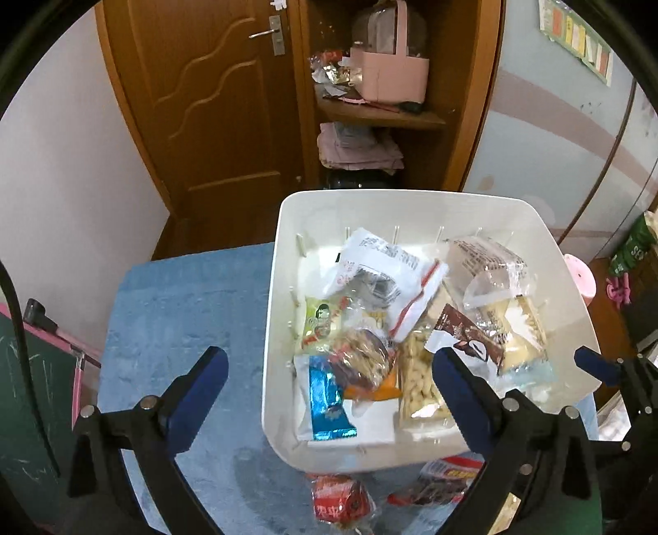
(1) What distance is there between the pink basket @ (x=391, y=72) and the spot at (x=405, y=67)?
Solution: ~40 mm.
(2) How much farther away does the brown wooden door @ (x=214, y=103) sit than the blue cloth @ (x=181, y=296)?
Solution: ~554 mm.
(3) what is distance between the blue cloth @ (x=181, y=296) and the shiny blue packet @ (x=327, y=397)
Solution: ~218 mm.
